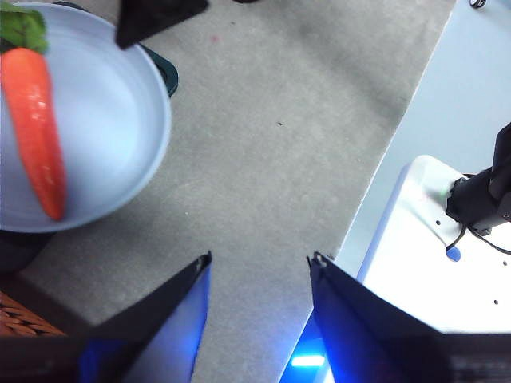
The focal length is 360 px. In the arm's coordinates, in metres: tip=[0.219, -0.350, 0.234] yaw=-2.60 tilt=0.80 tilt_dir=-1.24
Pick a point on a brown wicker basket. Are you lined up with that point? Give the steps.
Brown wicker basket: at (18, 322)
Where the gripper would land if lowered straight down: (212, 317)
Offset right in the image ≈ -0.131 m
Offset up in the image ≈ -0.011 m
Image right, in the arm's axes = (cos(yaw), sin(yaw)) = (cos(-2.60), sin(-2.60)) = (-0.857, -0.516)
Image up, in the arm's axes = (-sin(yaw), cos(yaw)) = (0.516, -0.857)
Move = offset right × image right + offset up × image up = -0.131 × (-0.857, -0.516) + (-0.011) × (0.516, -0.857) = (0.107, 0.077) m
Goal = tip + move = (0.219, -0.350) + (0.107, 0.077) = (0.326, -0.273) m
Length of the move = √(0.107² + 0.077²) = 0.132 m
Lined up (within 0.02 m)? 0.132 ≥ 0.02, so no
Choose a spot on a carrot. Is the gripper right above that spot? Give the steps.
Carrot: at (25, 79)
Where the gripper would land if lowered straight down: (212, 317)
Offset right in the image ≈ -0.173 m
Offset up in the image ≈ 0.188 m
Image right, in the arm's axes = (cos(yaw), sin(yaw)) = (cos(-2.60), sin(-2.60)) = (-0.857, -0.516)
Image up, in the arm's axes = (-sin(yaw), cos(yaw)) = (0.516, -0.857)
Move = offset right × image right + offset up × image up = -0.173 × (-0.857, -0.516) + 0.188 × (0.516, -0.857) = (0.245, -0.072) m
Goal = tip + move = (0.219, -0.350) + (0.245, -0.072) = (0.464, -0.422) m
Length of the move = √(0.245² + (-0.072)²) = 0.255 m
Lined up (within 0.02 m)? 0.255 ≥ 0.02, so no
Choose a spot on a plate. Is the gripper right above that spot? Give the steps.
Plate: at (110, 99)
Where the gripper would land if lowered straight down: (212, 317)
Offset right in the image ≈ -0.112 m
Offset up in the image ≈ 0.204 m
Image right, in the arm's axes = (cos(yaw), sin(yaw)) = (cos(-2.60), sin(-2.60)) = (-0.857, -0.516)
Image up, in the arm's axes = (-sin(yaw), cos(yaw)) = (0.516, -0.857)
Move = offset right × image right + offset up × image up = -0.112 × (-0.857, -0.516) + 0.204 × (0.516, -0.857) = (0.201, -0.117) m
Goal = tip + move = (0.219, -0.350) + (0.201, -0.117) = (0.420, -0.467) m
Length of the move = √(0.201² + (-0.117)²) = 0.233 m
Lined up (within 0.02 m)? 0.233 ≥ 0.02, so no
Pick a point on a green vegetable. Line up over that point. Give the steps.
Green vegetable: at (21, 24)
Where the gripper would land if lowered straight down: (212, 317)
Offset right in the image ≈ -0.183 m
Offset up in the image ≈ 0.234 m
Image right, in the arm's axes = (cos(yaw), sin(yaw)) = (cos(-2.60), sin(-2.60)) = (-0.857, -0.516)
Image up, in the arm's axes = (-sin(yaw), cos(yaw)) = (0.516, -0.857)
Move = offset right × image right + offset up × image up = -0.183 × (-0.857, -0.516) + 0.234 × (0.516, -0.857) = (0.278, -0.106) m
Goal = tip + move = (0.219, -0.350) + (0.278, -0.106) = (0.497, -0.456) m
Length of the move = √(0.278² + (-0.106)²) = 0.298 m
Lined up already (within 0.02 m)? 0.298 ≥ 0.02, so no
